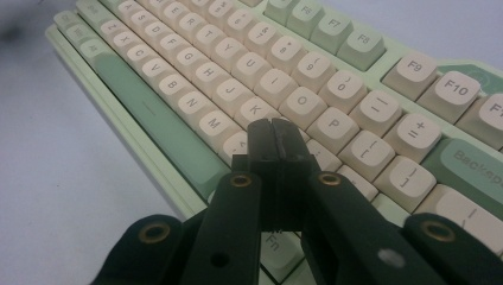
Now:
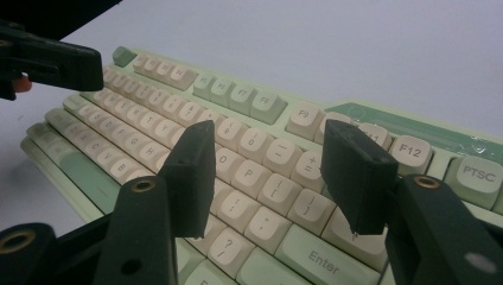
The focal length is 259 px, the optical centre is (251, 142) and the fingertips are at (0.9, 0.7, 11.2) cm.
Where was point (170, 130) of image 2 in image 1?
[234, 52]
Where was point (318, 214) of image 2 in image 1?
[420, 190]
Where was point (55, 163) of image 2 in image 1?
[87, 62]
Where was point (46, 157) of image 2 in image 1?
[77, 53]
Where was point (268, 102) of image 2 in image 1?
[368, 43]
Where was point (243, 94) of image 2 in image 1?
[336, 26]
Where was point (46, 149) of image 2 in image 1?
[78, 44]
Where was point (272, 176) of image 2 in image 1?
[362, 133]
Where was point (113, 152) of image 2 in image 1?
[161, 64]
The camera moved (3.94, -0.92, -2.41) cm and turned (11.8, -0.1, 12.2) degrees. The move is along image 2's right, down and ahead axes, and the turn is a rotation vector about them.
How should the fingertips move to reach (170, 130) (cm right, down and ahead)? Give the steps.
Same point in image 1: (234, 52)
Lens distortion: small
Corrected for the turn = (234, 52) rotated by (-11.8, 0.1, -12.2) degrees = (223, 113)
Shift in x = 223 - 170 = 53 px
Pixels from centre = 223 - 251 = -28 px
Depth = (focal length · move right - pixels from centre · move ahead) / shift = (259 · 3.94 - (-28) · (-2.41)) / 53 = (1020.46 - 67.48) / 53 = 952.98 / 53 = 18.0 cm
Right of the camera = (x - centre x) · depth / focal length = (170 - 251) · 18.0 / 259 = -5.6 cm
Down from the camera = (y - centre y) · depth / focal length = (130 - 142) · 18.0 / 259 = -0.8 cm
Offset = (right, down, depth) - fingertips = (-5.6, -0.8, 18.0) - (0.9, 0.7, 11.2) = (-6.5, -1.5, 6.8) cm
Is that point where the fingertips would close? no
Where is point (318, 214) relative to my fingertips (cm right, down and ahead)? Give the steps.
Same point in image 1: (420, 190)
Lens distortion: small
Corrected for the turn = (420, 190) rotated by (-11.8, 0.1, -12.2) degrees = (441, 208)
Shift in x = 441 - 318 = 123 px
Pixels from centre = 441 - 251 = 190 px
Depth = (focal length · move right - pixels from centre · move ahead) / shift = (259 · 3.94 - 190 · (-2.41)) / 123 = (1020.46 - (-457.9)) / 123 = 1478.36 / 123 = 12.0 cm
Right of the camera = (x - centre x) · depth / focal length = (318 - 251) · 12.0 / 259 = 3.1 cm
Down from the camera = (y - centre y) · depth / focal length = (214 - 142) · 12.0 / 259 = 3.3 cm
Offset = (right, down, depth) - fingertips = (3.1, 3.3, 12.0) - (0.9, 0.7, 11.2) = (2.2, 2.6, 0.8) cm
Is that point where the fingertips would close? no
